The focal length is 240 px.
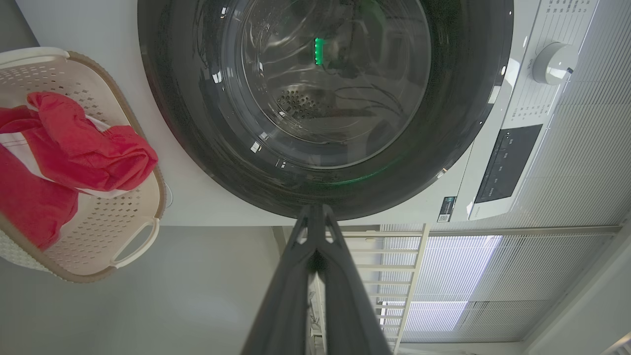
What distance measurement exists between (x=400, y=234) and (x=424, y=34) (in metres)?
1.412

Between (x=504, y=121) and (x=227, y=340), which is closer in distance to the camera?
(x=504, y=121)

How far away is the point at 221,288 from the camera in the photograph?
923 mm

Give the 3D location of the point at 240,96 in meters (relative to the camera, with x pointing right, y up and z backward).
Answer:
(-0.124, 0.124, -0.395)

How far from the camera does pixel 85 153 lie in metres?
0.292

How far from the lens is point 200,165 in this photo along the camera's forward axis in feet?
1.294

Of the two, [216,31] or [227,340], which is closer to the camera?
[216,31]

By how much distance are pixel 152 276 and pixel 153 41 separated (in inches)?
21.99

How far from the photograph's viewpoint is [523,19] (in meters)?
0.288

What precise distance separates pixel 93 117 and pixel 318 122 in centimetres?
37.1

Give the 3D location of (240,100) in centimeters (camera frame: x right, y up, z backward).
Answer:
(-12.5, 11.8, -39.7)

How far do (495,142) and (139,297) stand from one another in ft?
2.630

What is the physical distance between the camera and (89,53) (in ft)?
1.159

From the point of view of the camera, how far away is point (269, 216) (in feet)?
1.646

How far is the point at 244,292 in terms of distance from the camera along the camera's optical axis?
1118 mm

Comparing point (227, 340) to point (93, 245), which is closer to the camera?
point (93, 245)

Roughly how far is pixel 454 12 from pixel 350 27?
0.132 metres

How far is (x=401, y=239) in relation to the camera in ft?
5.079

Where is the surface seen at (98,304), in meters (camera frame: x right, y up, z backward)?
(-0.427, -0.260, -0.452)

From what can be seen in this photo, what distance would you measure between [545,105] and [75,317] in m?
0.864

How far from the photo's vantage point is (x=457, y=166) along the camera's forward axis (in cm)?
40.8
